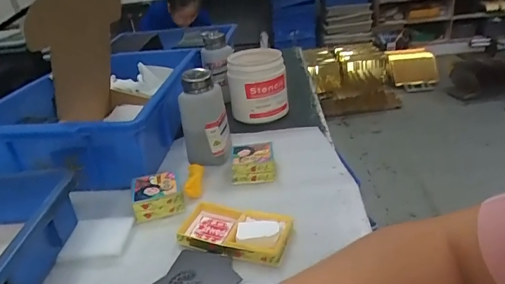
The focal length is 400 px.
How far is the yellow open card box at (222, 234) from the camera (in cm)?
40.4
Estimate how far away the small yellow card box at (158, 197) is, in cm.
46.9
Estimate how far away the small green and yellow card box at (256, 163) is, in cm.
50.8
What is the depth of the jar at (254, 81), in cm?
67.4
